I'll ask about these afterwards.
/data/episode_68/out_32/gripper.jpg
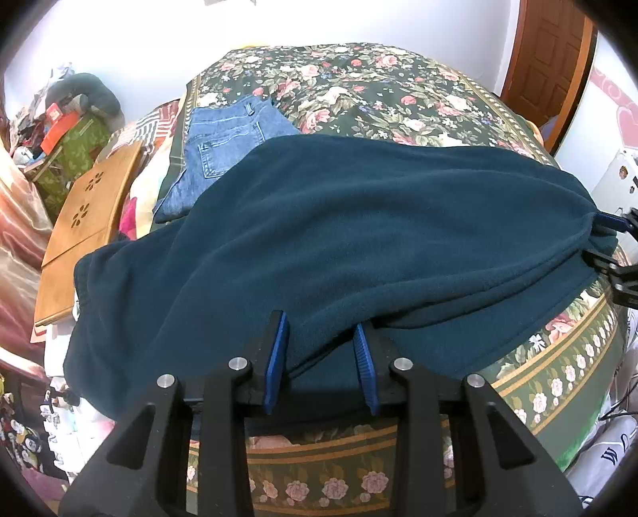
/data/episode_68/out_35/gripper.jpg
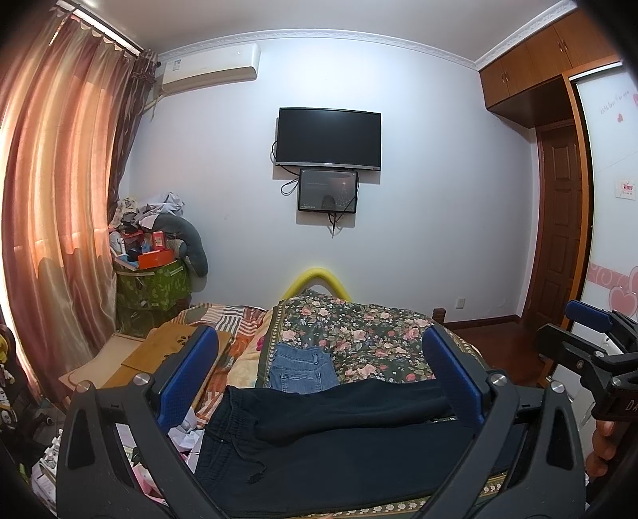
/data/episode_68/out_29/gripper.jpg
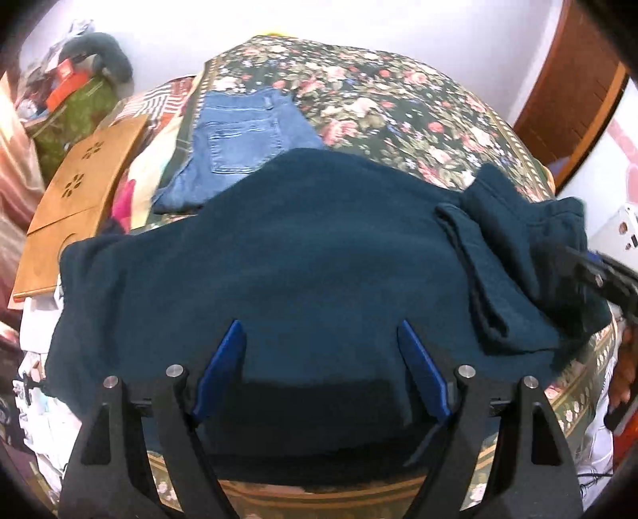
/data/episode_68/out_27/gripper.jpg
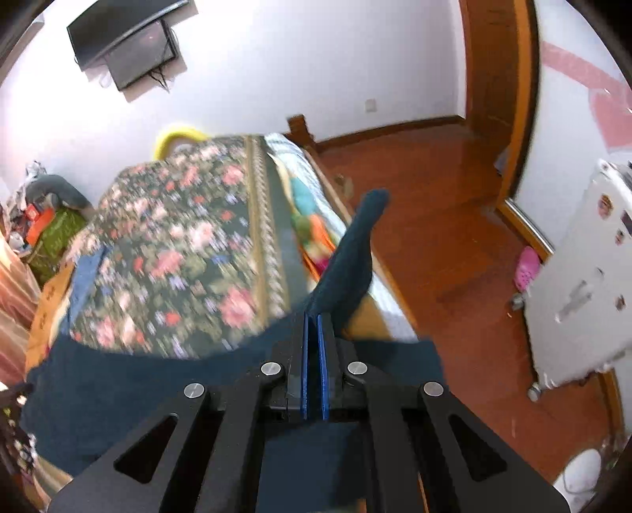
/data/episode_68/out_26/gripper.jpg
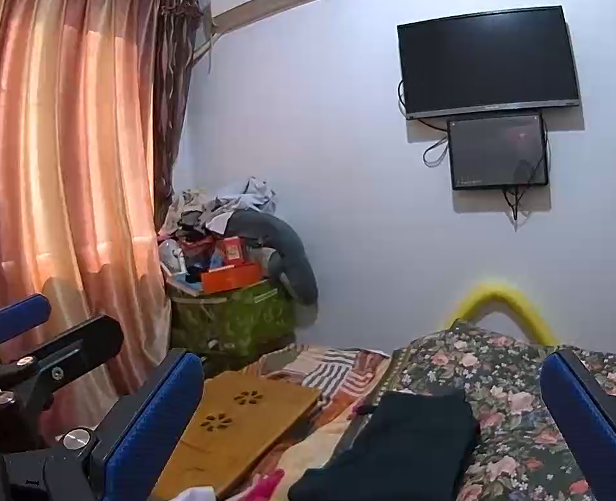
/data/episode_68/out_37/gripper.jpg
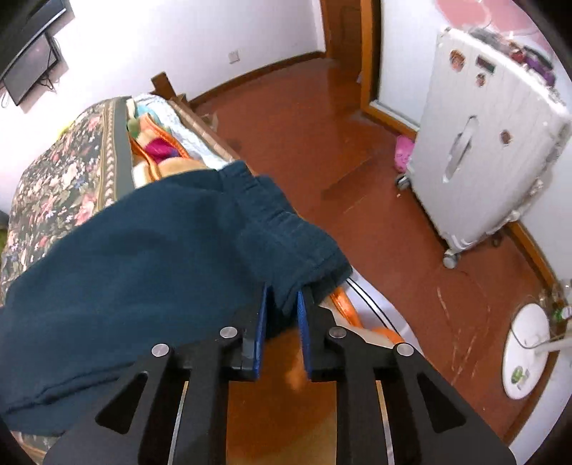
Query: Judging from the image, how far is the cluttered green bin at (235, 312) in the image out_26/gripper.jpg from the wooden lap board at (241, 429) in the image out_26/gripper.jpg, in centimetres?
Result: ~86 cm.
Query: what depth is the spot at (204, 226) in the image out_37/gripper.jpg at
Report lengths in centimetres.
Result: ~15 cm.
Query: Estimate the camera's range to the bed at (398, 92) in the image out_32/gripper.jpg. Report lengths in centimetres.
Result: ~34 cm.
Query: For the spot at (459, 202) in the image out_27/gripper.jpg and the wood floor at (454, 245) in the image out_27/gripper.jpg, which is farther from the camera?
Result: The spot at (459, 202) in the image out_27/gripper.jpg.
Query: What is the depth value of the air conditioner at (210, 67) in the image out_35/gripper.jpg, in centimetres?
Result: ~130 cm.
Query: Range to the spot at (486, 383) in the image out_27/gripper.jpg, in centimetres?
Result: ~54 cm.
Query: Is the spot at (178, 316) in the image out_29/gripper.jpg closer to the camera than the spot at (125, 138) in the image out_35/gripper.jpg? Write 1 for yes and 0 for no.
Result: 1
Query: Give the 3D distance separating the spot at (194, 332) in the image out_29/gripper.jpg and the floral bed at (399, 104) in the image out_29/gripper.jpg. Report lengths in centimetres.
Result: ~42 cm.
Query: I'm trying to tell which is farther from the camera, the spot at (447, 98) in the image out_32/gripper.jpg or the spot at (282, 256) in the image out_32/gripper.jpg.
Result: The spot at (447, 98) in the image out_32/gripper.jpg.
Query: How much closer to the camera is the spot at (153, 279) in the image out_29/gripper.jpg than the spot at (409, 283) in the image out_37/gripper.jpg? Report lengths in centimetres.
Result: 42 cm.
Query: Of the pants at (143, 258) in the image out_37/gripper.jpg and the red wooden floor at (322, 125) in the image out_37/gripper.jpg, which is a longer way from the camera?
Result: The red wooden floor.
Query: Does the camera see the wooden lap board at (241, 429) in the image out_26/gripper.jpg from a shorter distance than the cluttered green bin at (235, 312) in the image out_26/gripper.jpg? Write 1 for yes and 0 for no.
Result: 1
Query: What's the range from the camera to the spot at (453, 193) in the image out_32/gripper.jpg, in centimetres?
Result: ~16 cm.
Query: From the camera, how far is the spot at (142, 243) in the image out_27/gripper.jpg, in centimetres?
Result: ~39 cm.
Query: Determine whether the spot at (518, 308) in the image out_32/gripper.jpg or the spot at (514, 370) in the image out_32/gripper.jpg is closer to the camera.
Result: The spot at (514, 370) in the image out_32/gripper.jpg.
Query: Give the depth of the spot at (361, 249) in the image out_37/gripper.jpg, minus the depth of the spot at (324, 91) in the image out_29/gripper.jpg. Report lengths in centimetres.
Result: 23 cm.
